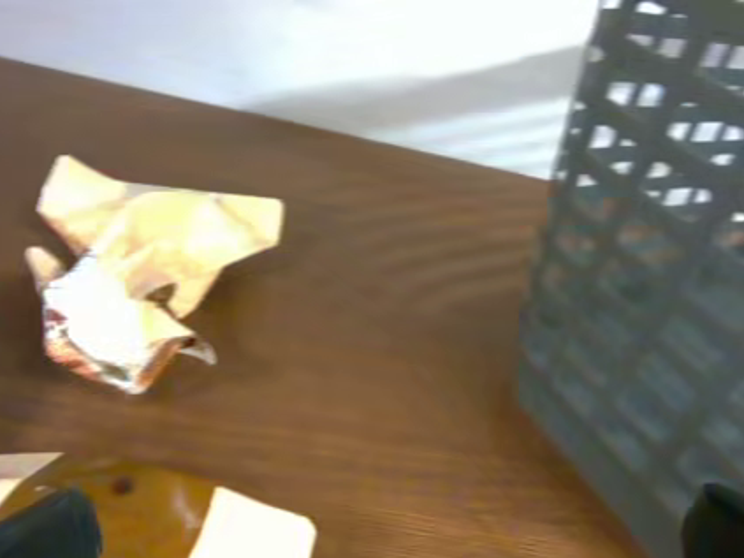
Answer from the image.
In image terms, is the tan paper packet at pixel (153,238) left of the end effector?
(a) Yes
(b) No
a

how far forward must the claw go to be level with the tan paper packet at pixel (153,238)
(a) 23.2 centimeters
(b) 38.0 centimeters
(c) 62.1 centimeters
a

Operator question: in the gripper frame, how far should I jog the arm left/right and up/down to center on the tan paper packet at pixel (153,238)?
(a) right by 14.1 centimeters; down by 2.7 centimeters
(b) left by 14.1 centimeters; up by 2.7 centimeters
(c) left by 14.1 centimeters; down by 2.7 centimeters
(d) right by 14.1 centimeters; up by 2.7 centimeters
c

